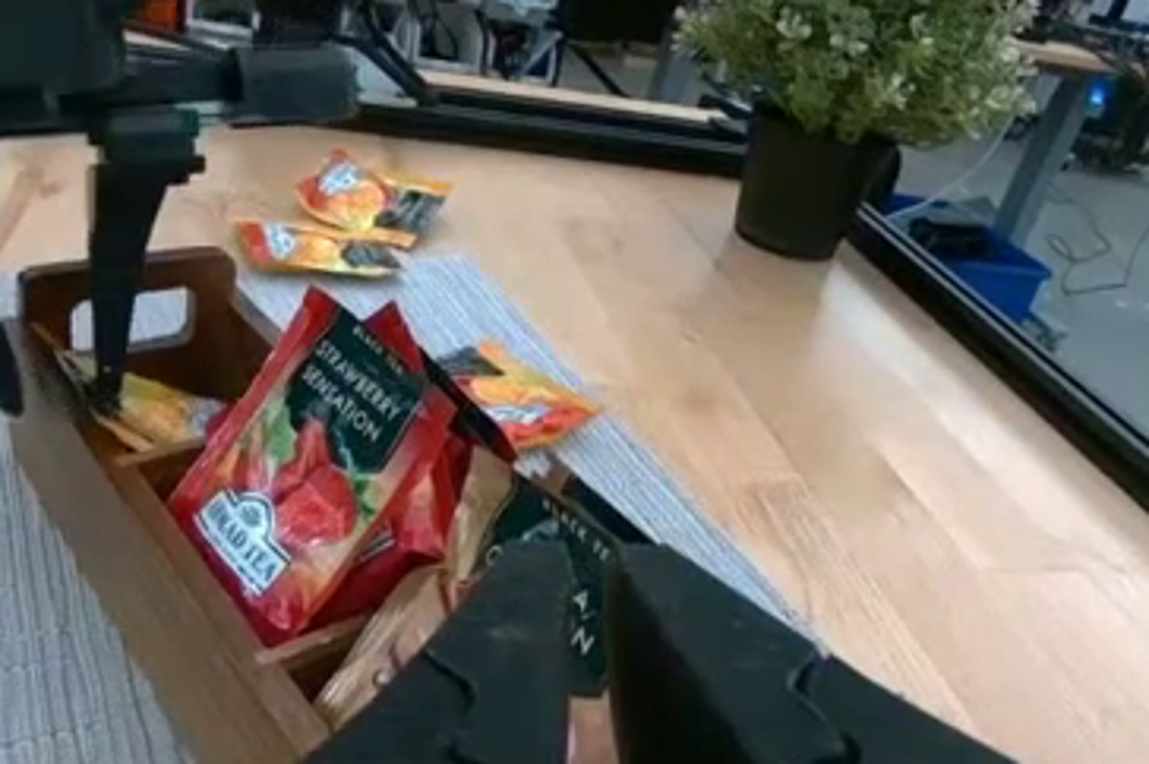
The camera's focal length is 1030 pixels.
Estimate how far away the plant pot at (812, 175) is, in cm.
59.5
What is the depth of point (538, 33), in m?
2.05
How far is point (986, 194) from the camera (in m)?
3.11
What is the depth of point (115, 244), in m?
0.28
